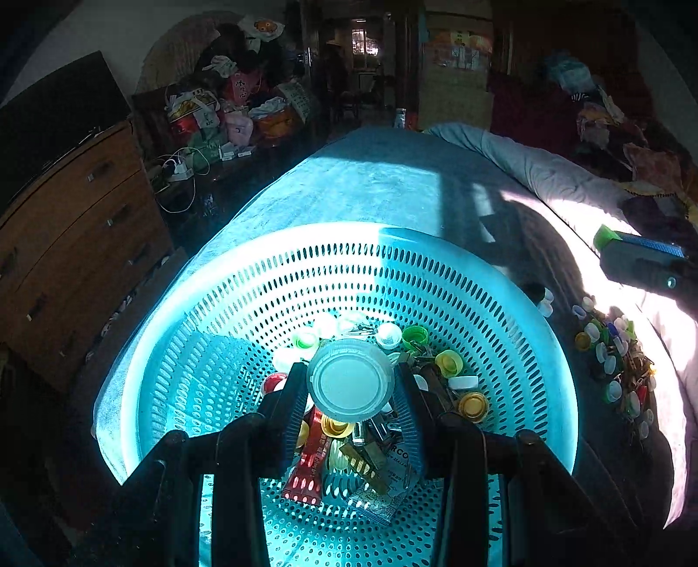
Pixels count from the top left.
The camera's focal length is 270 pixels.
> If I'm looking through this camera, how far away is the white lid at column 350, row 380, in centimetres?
about 11.8 cm
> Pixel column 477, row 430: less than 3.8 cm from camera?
no
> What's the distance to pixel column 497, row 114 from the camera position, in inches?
about 41.4 in
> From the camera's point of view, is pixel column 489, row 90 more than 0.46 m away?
yes
